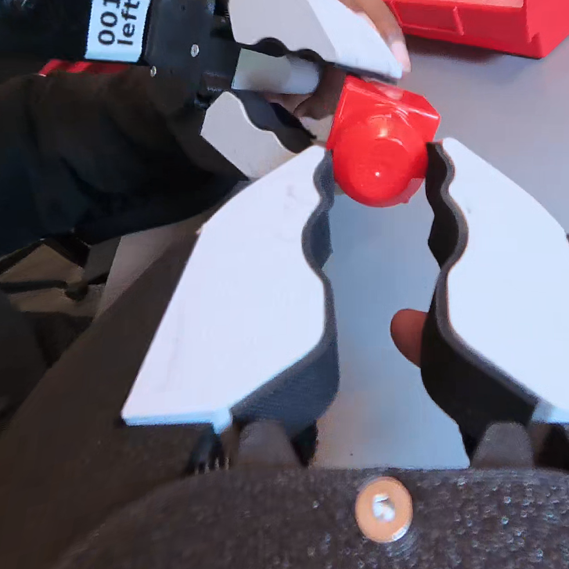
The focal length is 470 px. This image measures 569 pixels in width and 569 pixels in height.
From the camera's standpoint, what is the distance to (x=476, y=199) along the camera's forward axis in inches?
3.71

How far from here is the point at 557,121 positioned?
9.82 inches

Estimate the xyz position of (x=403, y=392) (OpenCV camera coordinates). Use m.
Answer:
(0.055, 0.046, 0.219)

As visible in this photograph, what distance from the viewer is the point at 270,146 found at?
0.184 metres

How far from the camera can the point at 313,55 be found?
15.7 centimetres

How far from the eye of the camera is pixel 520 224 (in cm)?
8.7

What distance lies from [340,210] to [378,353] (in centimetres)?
11.1

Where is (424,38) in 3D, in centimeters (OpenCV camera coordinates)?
(12.7, -22.8, 38.3)

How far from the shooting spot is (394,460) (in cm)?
20.7

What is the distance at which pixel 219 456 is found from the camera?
7.4 centimetres

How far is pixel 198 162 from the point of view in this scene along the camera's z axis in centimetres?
22.7

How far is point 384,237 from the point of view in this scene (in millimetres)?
275

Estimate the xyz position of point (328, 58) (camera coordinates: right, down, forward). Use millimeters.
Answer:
(15, -78, 150)
